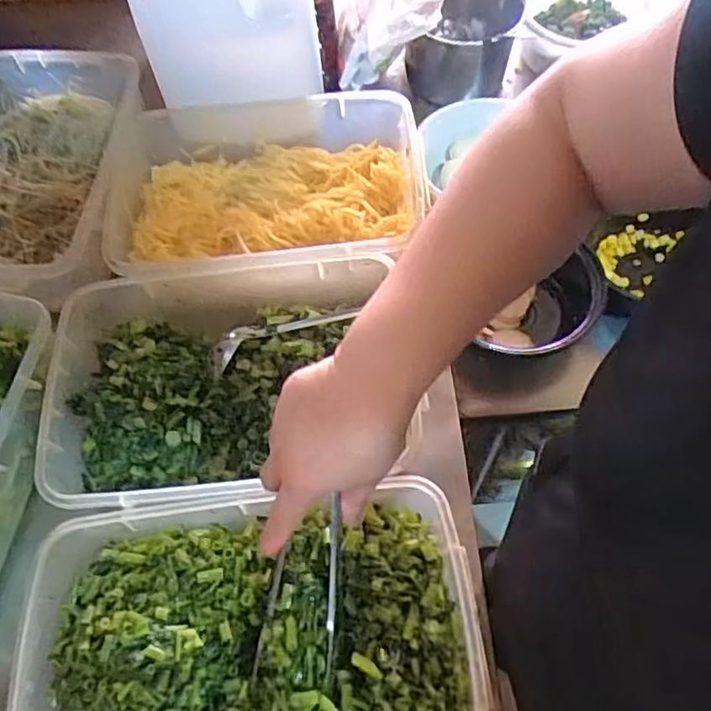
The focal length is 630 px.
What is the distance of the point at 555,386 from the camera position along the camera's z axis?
661 mm

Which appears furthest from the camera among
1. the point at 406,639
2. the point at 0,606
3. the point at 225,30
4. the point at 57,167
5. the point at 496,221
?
the point at 57,167

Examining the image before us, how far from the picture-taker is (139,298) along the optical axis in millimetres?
591

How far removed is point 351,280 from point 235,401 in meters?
0.153

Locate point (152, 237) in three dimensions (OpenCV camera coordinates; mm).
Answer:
(-206, -120, 644)

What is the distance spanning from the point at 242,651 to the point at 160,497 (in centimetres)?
12.6

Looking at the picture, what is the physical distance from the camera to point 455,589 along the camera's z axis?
0.463 meters

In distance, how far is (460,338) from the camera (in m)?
0.377

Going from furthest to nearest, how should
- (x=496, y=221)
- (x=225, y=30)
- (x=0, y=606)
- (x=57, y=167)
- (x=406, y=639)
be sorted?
(x=57, y=167) > (x=225, y=30) > (x=0, y=606) > (x=406, y=639) > (x=496, y=221)

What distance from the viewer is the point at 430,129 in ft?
2.450

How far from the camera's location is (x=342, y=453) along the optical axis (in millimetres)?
381

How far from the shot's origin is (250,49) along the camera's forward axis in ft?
2.135

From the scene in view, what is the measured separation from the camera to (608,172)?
341 millimetres

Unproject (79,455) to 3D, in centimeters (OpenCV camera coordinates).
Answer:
(-23.7, 8.6, 54.5)

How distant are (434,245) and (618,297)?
0.354 meters

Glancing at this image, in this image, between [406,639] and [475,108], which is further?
[475,108]

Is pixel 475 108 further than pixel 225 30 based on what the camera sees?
Yes

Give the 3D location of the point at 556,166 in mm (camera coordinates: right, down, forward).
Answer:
(109, -102, 343)

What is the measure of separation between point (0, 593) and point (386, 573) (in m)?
0.348

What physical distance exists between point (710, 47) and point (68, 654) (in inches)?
20.10

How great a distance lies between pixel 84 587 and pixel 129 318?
0.250 m

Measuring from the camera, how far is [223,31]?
24.71 inches

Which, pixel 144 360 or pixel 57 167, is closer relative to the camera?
pixel 144 360
